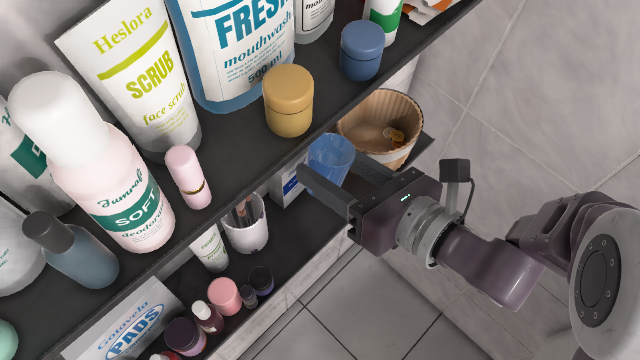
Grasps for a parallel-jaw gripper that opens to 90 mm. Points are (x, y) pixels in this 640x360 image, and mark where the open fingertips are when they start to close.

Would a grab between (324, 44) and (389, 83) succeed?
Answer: Yes

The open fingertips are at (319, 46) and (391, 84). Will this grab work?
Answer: Yes

